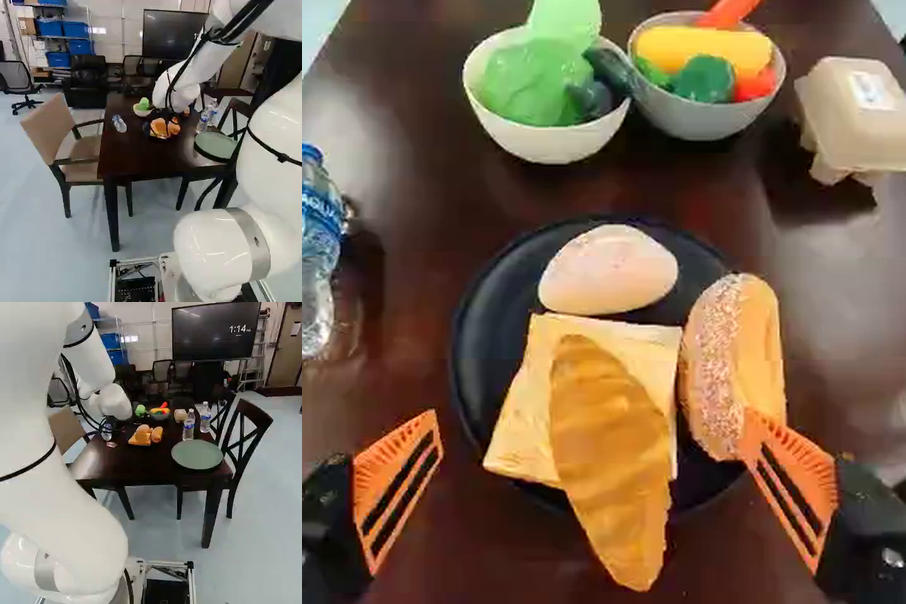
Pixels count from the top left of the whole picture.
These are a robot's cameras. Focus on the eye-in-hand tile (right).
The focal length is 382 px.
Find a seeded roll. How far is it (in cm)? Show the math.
Location: (733, 364)
Edges: (722, 279), (737, 458)
Span in the image = √((737 - 722)² + (458 - 279)²) = 180 px
Real span ≈ 12.5 cm
Distance from the camera = focal length × real span / span in the image = 382 × 12.5 / 180 = 26.5 cm
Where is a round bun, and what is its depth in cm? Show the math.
Location: (607, 270)
Edges: (540, 280), (675, 258)
Span in the image = √((675 - 540)² + (280 - 258)²) = 137 px
Real span ≈ 10.7 cm
Distance from the camera = focal length × real span / span in the image = 382 × 10.7 / 137 = 29.8 cm
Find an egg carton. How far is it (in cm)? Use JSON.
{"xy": [861, 118], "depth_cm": 36.0}
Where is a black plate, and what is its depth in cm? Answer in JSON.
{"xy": [474, 346], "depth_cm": 29.5}
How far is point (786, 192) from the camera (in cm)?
40.0
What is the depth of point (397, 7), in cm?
50.8
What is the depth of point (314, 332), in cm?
27.0
